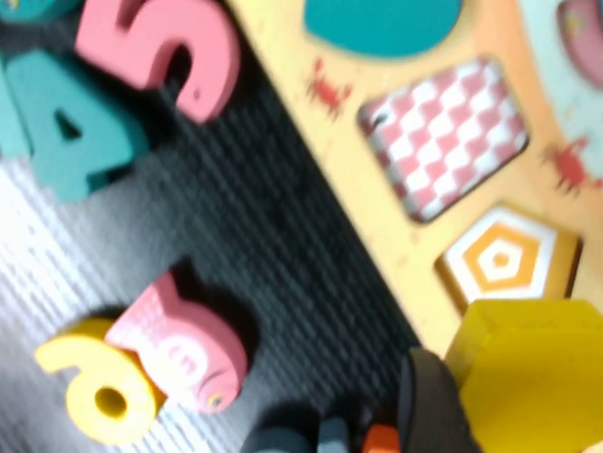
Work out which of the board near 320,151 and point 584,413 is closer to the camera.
Point 584,413.
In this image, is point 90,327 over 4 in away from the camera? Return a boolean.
True
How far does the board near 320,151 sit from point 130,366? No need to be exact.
3 in.
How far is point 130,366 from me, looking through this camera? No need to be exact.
6 in.
